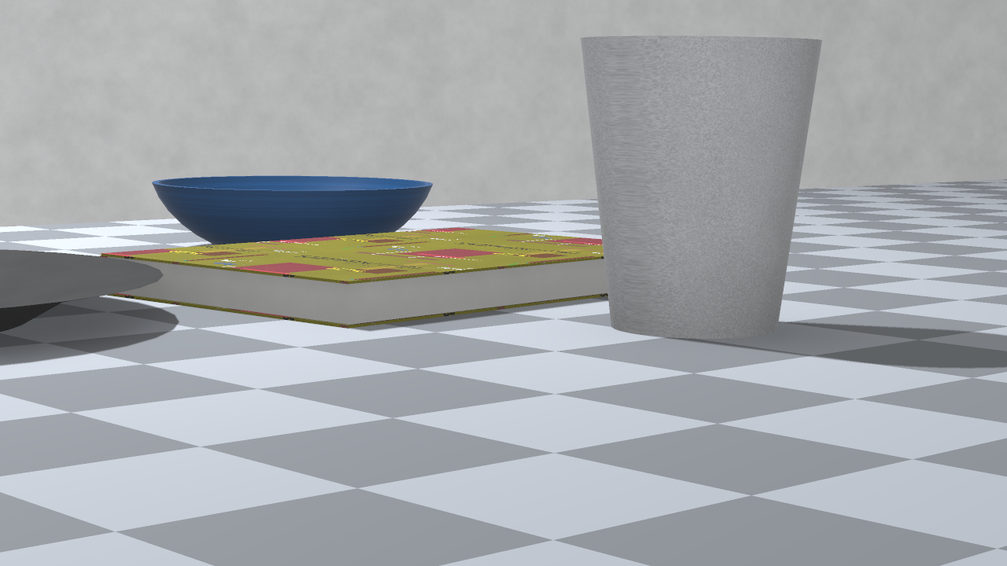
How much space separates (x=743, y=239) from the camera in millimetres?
607

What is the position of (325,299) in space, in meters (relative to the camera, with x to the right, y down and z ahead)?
(-0.062, 0.006, 0.637)

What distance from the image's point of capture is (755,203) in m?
0.61

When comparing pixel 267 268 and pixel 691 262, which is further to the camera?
pixel 267 268

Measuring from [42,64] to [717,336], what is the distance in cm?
288.1

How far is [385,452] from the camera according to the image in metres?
0.42

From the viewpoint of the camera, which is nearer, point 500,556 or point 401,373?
point 500,556

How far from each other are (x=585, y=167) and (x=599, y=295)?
2.97m

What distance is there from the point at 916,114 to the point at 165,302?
133.96 inches

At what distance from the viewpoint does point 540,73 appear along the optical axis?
363.3 centimetres

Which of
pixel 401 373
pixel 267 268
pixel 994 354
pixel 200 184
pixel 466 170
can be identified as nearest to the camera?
pixel 401 373

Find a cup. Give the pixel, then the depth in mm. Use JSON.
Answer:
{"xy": [698, 177], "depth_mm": 600}

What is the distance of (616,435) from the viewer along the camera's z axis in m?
0.44

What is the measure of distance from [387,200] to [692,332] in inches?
11.40

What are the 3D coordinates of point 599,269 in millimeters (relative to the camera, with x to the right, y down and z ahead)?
(38, -5, 732)

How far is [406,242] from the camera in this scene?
0.78 metres

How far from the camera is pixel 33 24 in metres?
3.31

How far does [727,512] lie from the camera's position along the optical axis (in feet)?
1.19
